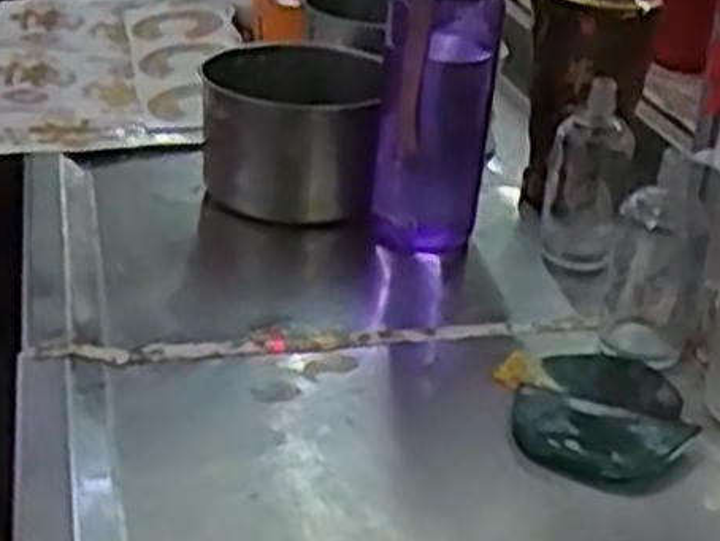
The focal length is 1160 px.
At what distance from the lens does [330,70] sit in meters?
0.815

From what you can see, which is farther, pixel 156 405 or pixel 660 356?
pixel 660 356

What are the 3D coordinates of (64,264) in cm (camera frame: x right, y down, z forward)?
(-17.0, -0.4, 68.9)

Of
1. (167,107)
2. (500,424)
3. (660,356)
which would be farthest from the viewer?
(167,107)

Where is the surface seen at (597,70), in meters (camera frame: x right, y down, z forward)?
(0.155, -0.131, 0.744)

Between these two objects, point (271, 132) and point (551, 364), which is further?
point (271, 132)

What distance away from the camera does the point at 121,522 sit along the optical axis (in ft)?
1.662

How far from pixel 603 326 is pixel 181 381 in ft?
0.786

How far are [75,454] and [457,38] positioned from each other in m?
0.324

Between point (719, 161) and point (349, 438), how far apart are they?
0.221 m

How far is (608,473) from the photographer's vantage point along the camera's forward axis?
547 mm

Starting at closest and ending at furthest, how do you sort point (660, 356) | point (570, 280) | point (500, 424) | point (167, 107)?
1. point (500, 424)
2. point (660, 356)
3. point (570, 280)
4. point (167, 107)

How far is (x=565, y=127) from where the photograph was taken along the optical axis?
0.731 meters

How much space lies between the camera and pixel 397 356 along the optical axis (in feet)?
2.094

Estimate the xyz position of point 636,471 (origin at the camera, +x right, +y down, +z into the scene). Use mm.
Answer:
(133, 97, 549)

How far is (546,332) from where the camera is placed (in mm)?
671

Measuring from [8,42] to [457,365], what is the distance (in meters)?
0.495

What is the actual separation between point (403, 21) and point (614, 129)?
0.150 m

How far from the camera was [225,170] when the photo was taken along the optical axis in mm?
785

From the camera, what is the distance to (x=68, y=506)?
0.505 m

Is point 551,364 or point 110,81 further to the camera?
point 110,81

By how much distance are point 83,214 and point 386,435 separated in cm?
26.1

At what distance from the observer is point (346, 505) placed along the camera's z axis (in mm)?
526
